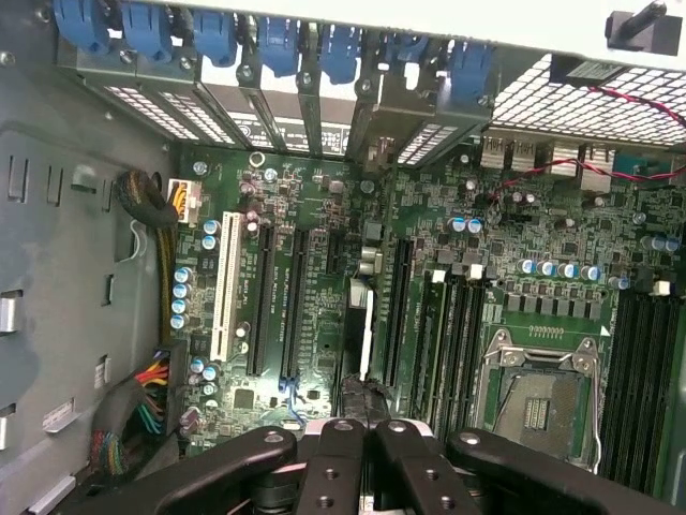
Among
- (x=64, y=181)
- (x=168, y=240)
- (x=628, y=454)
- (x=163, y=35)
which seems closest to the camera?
(x=163, y=35)

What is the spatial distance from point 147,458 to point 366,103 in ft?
0.62

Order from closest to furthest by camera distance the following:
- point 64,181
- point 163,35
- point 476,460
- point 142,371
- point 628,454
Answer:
1. point 476,460
2. point 163,35
3. point 64,181
4. point 142,371
5. point 628,454

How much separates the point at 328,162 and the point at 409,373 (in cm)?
13.7

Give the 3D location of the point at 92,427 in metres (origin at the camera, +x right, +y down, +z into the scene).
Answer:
(-0.112, 0.074, 0.188)

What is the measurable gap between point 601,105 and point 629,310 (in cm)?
14.6

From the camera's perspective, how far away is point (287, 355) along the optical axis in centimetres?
25.5

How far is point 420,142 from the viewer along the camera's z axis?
0.624 feet

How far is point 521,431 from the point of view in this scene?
262 millimetres

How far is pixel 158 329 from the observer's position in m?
0.25

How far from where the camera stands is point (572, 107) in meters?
0.18

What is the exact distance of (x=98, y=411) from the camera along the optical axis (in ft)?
0.62

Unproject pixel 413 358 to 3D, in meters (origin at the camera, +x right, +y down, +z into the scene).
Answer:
(0.043, 0.059, 0.257)

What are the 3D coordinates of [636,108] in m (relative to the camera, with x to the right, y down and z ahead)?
(0.119, -0.062, 0.168)

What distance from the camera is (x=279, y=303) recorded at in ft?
0.83

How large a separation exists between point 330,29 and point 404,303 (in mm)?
163

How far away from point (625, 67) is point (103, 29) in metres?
0.15

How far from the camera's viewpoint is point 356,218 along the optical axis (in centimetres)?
25.3

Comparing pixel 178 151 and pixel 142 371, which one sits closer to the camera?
pixel 142 371

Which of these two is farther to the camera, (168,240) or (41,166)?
(168,240)

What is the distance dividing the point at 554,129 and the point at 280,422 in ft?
0.73

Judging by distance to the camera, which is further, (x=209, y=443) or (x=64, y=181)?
(x=209, y=443)

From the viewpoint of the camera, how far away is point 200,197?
9.80 inches
